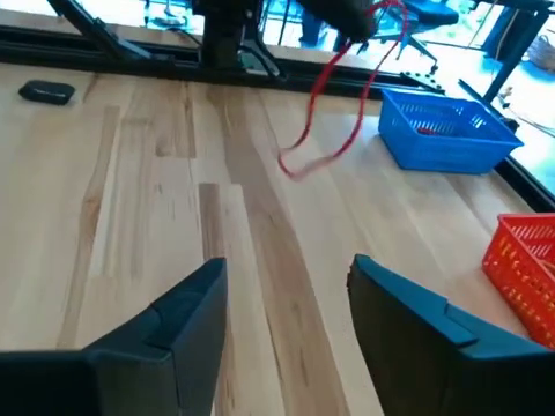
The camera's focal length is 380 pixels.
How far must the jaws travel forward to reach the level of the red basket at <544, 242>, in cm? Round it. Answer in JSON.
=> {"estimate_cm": 24}
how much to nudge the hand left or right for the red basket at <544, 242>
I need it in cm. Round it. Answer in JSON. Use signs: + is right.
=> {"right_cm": 27}
